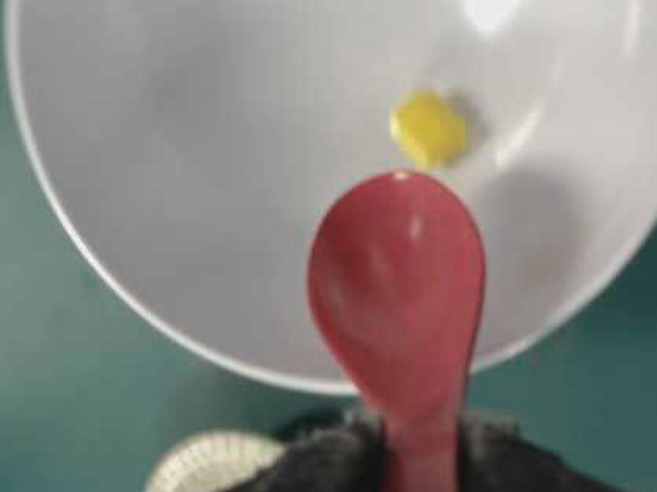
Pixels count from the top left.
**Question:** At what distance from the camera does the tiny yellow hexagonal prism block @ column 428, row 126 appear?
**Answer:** 9.0 in

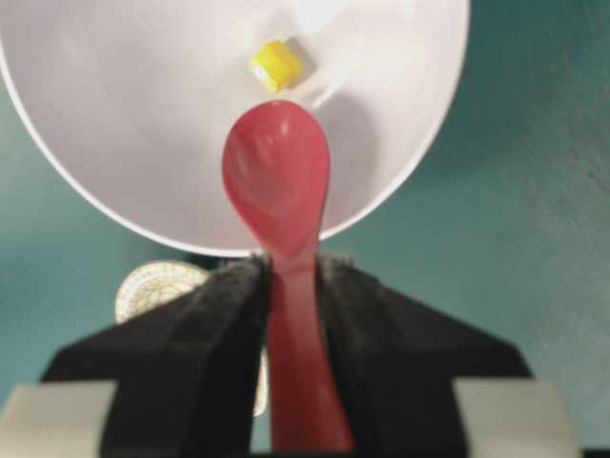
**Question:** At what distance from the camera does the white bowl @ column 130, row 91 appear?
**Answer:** 8.5 in

